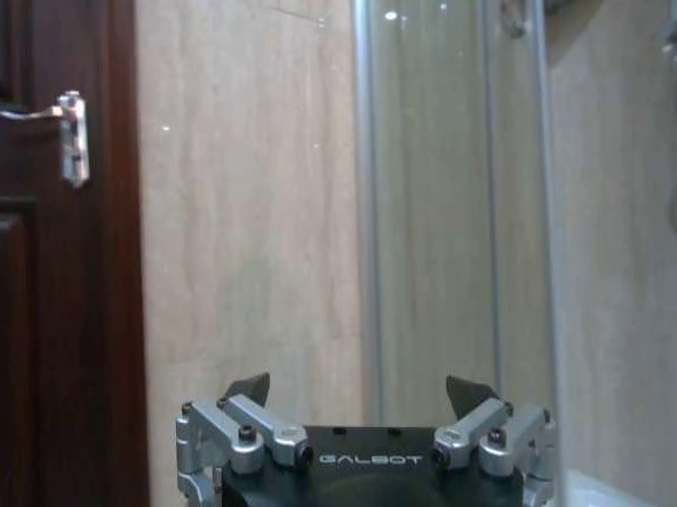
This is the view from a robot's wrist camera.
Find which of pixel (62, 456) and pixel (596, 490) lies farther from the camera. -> pixel (596, 490)
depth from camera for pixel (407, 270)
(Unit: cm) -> about 82.6 cm
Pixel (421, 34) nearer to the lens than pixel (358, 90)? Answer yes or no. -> yes
